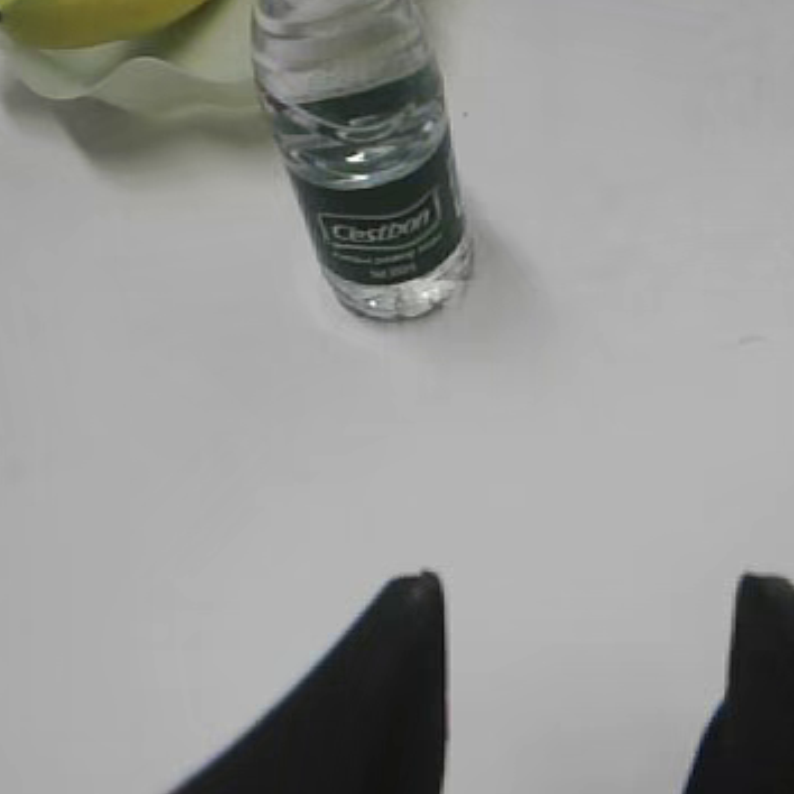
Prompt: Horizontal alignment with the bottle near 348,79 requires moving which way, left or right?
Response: left

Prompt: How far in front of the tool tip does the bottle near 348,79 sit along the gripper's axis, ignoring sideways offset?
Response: 0.238 meters

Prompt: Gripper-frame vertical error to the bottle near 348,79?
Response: up 0.034 meters

